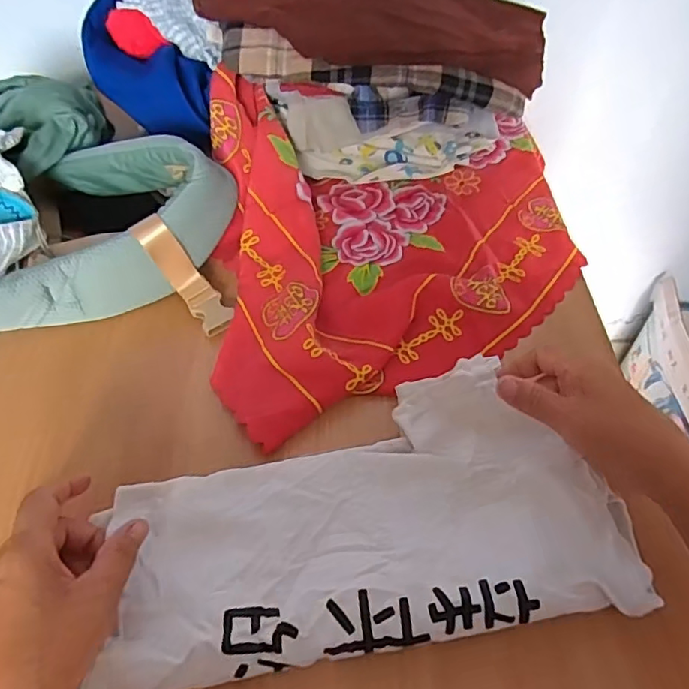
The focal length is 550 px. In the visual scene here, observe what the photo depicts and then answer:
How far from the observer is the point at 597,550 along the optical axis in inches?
13.69

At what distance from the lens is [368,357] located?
0.467 metres

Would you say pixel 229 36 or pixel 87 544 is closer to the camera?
pixel 87 544

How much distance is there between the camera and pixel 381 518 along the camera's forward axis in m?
0.370

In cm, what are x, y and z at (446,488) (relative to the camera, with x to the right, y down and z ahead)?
(7.1, 10.0, 38.3)

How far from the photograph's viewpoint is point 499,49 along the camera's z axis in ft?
1.877

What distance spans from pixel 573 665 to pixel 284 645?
0.572ft

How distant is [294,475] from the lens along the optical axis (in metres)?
0.391

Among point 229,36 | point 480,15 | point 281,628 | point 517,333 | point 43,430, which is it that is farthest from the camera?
point 480,15

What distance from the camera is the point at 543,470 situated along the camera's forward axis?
38.5 cm

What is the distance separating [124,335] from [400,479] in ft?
0.922

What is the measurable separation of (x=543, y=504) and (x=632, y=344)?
3.444 feet

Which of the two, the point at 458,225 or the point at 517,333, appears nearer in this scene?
the point at 517,333

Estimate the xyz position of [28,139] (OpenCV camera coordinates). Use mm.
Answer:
(-308, -200, 527)

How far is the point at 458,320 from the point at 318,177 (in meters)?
0.257

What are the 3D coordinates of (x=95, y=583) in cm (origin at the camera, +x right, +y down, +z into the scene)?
(-13.8, 13.2, 31.1)

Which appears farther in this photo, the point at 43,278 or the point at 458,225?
the point at 458,225

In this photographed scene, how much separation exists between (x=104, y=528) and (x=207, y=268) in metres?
0.259

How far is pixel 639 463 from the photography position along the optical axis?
339 millimetres

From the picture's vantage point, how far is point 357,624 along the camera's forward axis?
32.6 centimetres

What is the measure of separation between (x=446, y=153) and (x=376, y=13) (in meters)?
0.166

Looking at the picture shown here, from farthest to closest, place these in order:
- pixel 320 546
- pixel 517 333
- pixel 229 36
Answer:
pixel 229 36 → pixel 517 333 → pixel 320 546

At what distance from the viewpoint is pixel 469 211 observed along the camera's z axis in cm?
59.8
